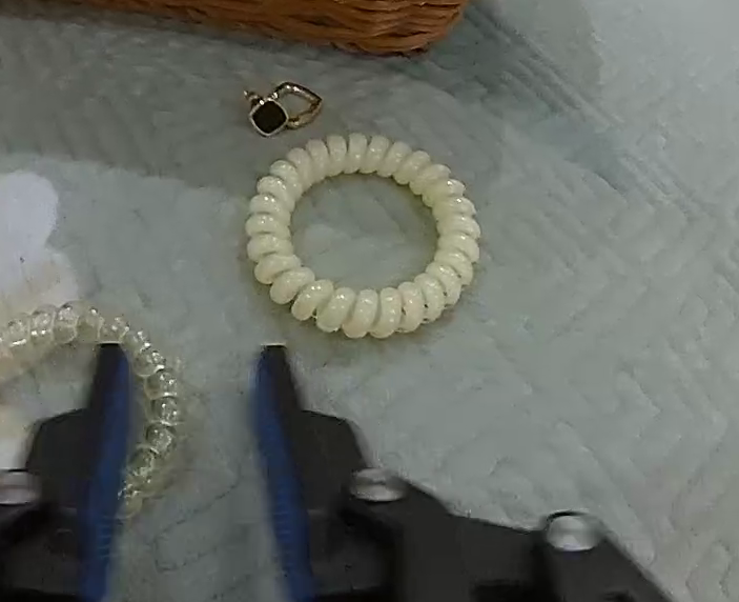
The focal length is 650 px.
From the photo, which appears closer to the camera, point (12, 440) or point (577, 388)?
point (12, 440)

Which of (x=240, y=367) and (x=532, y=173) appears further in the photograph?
(x=532, y=173)

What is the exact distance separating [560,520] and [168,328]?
0.288ft

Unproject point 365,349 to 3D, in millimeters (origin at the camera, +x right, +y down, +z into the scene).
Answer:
(-1, 10, 137)

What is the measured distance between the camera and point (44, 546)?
0.229 feet

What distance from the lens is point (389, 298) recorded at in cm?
13.7

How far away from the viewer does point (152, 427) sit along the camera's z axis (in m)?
0.118

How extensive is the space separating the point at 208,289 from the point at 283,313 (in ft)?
0.056

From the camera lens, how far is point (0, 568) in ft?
0.206

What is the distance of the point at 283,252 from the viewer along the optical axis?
0.139m

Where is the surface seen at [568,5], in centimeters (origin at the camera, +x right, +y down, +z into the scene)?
(8.7, -11.3, 23.5)

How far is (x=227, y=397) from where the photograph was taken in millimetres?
126

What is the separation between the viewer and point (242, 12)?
180 millimetres

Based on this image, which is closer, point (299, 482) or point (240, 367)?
point (299, 482)

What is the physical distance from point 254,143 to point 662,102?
0.482 ft

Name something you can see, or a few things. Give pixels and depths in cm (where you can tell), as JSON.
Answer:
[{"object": "cream coil hair tie", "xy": [363, 237]}, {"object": "small gold-and-dark earring", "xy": [284, 111], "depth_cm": 16.4}]

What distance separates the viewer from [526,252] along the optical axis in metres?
0.159

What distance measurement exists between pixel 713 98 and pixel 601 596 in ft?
0.695
